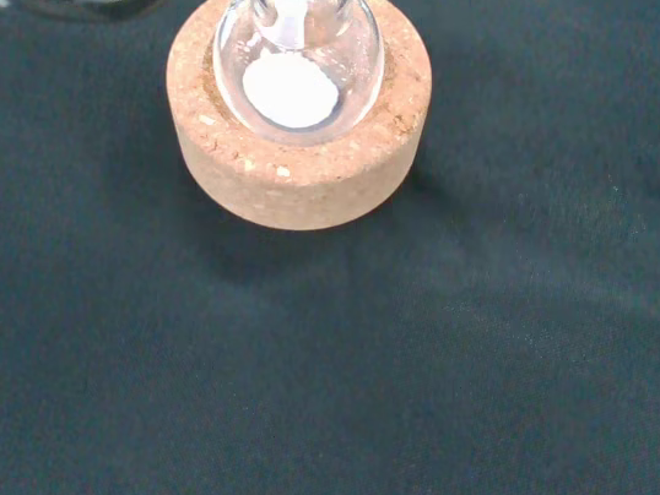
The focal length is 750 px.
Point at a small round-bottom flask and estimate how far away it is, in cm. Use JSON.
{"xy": [298, 54], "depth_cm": 20.4}
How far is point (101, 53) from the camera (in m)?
0.260
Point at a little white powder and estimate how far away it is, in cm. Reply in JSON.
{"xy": [285, 85], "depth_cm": 21.1}
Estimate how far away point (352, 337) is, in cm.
21.6
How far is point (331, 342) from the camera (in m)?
0.215
